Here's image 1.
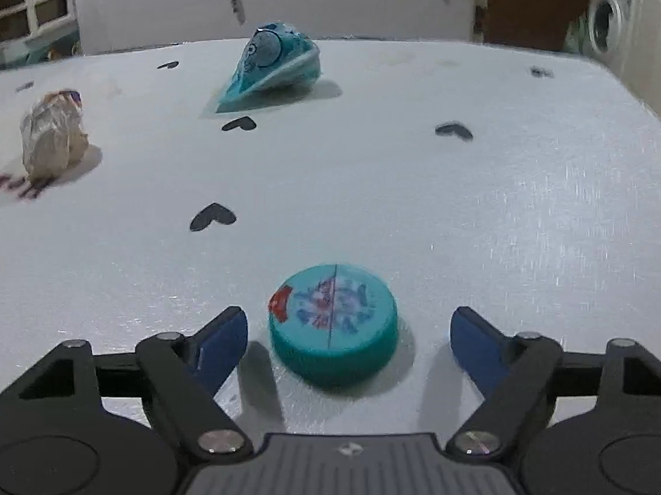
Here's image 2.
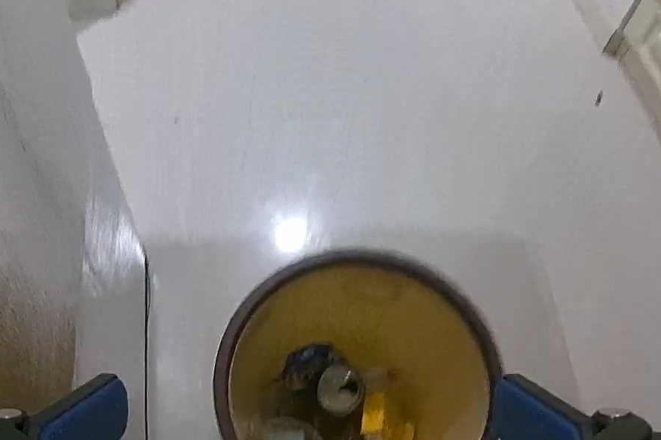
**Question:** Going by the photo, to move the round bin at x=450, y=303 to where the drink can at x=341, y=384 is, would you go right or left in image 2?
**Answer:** left

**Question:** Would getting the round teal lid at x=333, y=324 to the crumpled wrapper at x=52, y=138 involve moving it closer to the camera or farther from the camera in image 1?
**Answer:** farther

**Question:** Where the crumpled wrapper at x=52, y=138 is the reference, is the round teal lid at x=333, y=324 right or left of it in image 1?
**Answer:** right

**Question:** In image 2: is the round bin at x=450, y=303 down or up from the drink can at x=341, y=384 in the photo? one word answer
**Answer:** up

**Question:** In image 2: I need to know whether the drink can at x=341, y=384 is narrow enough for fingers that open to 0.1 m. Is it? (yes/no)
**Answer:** yes

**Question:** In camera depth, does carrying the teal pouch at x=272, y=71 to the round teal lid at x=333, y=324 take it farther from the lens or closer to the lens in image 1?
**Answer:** closer

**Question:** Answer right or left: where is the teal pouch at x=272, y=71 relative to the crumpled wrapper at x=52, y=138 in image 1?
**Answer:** right

